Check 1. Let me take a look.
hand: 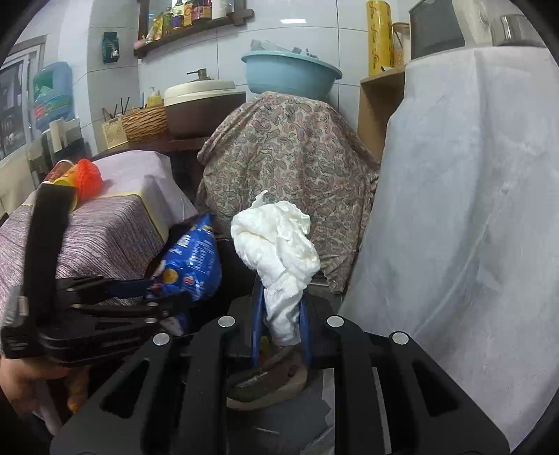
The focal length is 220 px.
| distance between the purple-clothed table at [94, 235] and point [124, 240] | 47 millimeters |
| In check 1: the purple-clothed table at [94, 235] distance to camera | 198 millimeters |
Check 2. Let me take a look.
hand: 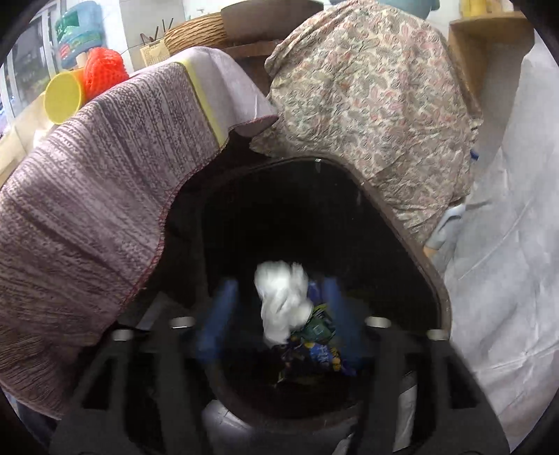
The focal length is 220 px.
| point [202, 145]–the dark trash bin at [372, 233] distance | 202 millimeters |
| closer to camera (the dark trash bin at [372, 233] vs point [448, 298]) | Point [448, 298] |
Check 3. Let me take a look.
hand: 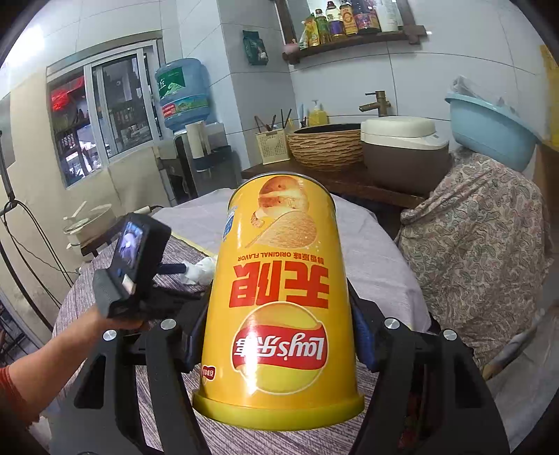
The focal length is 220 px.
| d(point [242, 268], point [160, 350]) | 44 millimeters |
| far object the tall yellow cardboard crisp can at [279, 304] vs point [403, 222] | Point [403, 222] |
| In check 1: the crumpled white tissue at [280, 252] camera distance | 98 millimeters |
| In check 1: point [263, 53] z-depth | 478 millimeters |
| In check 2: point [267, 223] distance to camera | 349 millimeters |
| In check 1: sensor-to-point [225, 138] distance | 582 millimeters |
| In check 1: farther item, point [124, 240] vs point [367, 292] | Point [367, 292] |
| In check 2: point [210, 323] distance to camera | 85 millimeters |
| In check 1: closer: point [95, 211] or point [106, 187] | Point [95, 211] |
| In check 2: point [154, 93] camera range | 107 millimeters |
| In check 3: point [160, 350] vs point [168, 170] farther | Point [168, 170] |
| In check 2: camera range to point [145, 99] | 102 millimeters |
